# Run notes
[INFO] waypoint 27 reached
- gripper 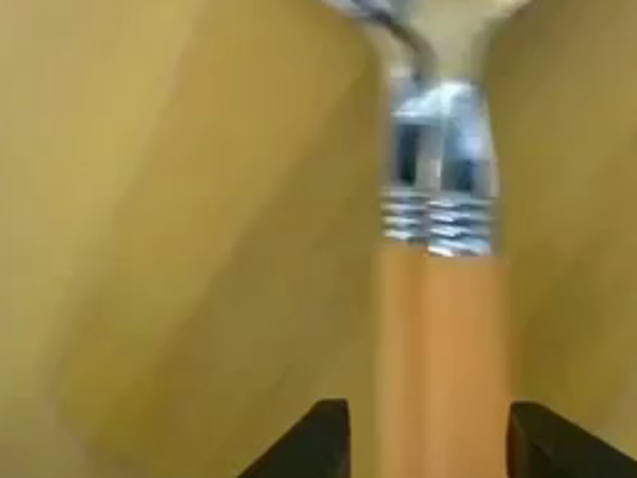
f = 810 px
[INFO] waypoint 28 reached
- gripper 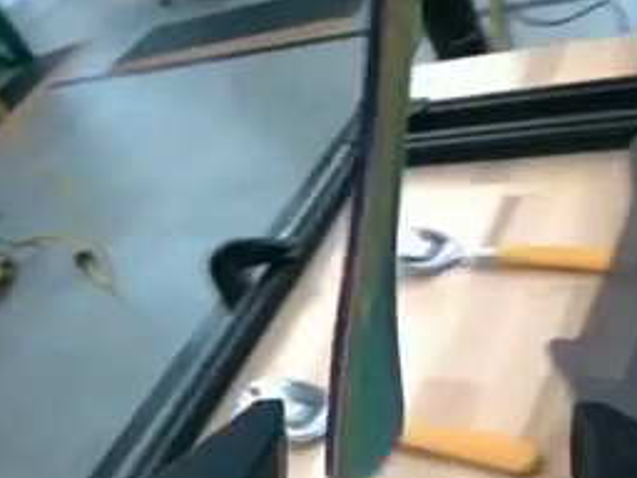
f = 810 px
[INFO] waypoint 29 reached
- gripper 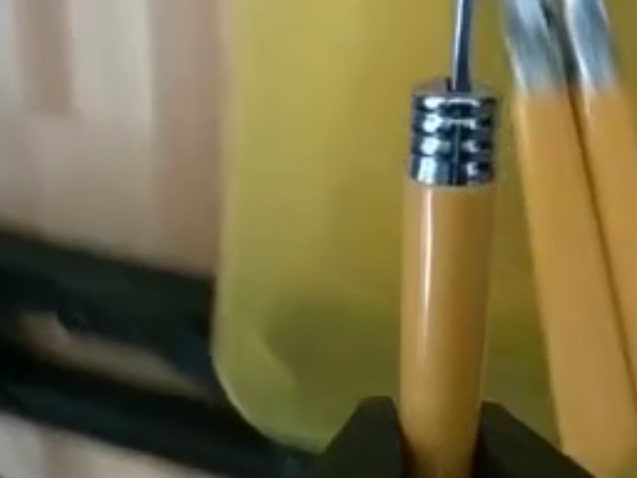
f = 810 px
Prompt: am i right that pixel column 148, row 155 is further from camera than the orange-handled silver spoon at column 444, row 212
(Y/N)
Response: Y

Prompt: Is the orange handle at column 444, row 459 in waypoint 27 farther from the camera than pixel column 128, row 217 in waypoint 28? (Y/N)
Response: N

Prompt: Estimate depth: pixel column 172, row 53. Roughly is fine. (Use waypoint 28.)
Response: 4060 mm

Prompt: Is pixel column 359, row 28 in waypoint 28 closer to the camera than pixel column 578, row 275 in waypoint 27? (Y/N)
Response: N

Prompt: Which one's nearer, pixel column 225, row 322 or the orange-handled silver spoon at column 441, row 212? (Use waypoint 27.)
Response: the orange-handled silver spoon at column 441, row 212

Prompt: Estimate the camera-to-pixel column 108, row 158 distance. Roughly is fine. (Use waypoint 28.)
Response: 3350 mm

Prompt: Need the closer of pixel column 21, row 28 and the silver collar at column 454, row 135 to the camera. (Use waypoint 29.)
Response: the silver collar at column 454, row 135

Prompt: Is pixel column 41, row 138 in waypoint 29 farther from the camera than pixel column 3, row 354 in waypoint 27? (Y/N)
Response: Y

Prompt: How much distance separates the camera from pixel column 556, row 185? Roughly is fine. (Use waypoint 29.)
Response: 184 mm

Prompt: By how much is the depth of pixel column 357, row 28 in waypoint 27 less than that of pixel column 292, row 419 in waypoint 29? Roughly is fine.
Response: 55 mm

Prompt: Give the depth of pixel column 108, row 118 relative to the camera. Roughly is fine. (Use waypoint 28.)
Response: 3709 mm

